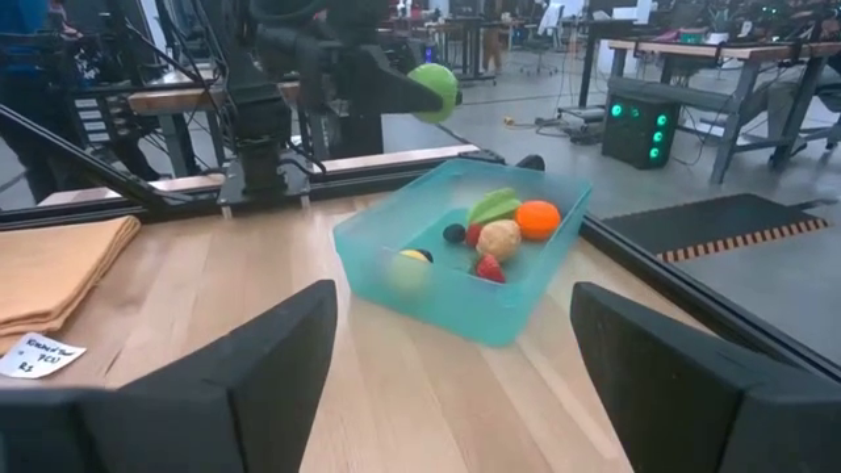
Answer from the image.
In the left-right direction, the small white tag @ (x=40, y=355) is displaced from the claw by 32cm to the left.
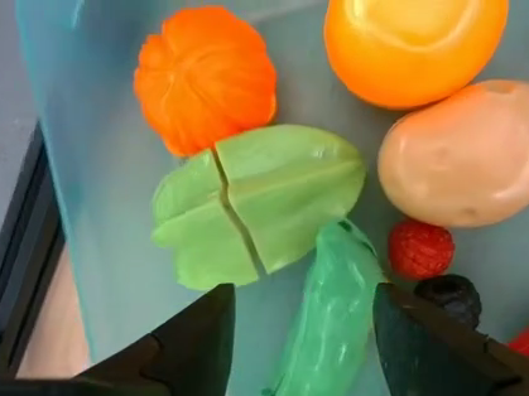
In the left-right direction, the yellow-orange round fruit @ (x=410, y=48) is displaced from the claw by 3cm to the right.
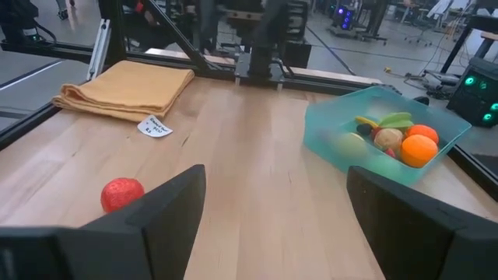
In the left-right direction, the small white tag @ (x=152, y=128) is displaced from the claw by 17cm to the left.
